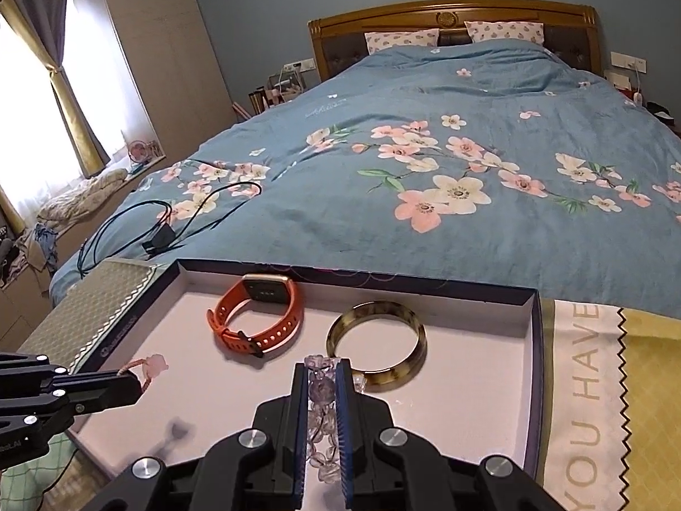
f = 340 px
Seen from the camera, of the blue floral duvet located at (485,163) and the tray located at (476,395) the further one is the blue floral duvet.
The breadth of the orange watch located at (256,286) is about 67 mm.
